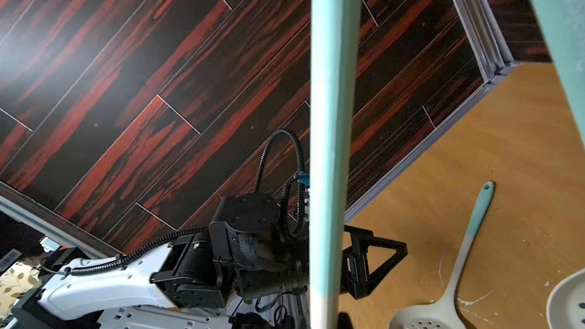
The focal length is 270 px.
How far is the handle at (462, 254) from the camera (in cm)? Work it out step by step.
True size ≈ 20.9 cm
Endpoints: (446, 298), (490, 181)
Apparent size = √((490 − 446)² + (298 − 181)²) = 125 px
Depth = focal length × true size ÷ apparent size = 270 × 20.9 ÷ 125 = 45.1 cm
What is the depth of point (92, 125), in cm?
55.8
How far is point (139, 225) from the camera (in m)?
0.669
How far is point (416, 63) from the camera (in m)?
0.654
